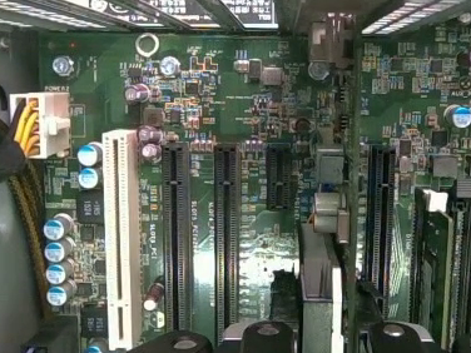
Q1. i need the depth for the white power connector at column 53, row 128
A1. approximately 17.7 cm

